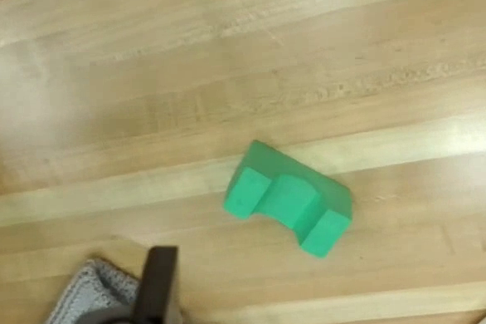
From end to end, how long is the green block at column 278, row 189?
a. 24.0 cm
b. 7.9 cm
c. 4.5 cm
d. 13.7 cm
b
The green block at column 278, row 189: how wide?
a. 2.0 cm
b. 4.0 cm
b
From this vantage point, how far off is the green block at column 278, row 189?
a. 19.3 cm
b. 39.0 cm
b
